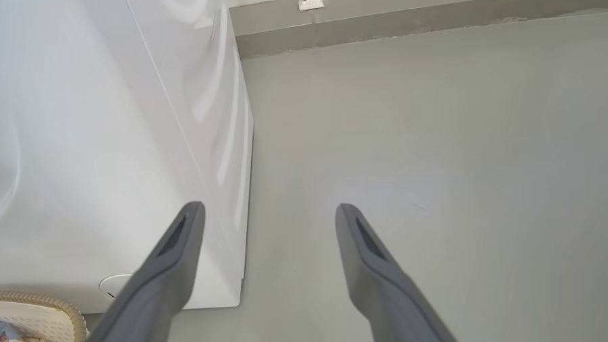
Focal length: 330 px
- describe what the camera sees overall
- Two grey gripper fingers point into the frame over a mostly bare grey floor. A large white appliance-like body with a ribbed side panel fills the left, and part of a woven-rim basket shows in the bottom left corner. A raised grey ledge runs along the top of the view.
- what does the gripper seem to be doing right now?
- Nothing clear; it's open and empty
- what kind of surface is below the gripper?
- Smooth, plain grey floor
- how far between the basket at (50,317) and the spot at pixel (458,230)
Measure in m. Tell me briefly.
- About 0.527 meters.
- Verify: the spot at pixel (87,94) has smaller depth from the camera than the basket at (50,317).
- yep
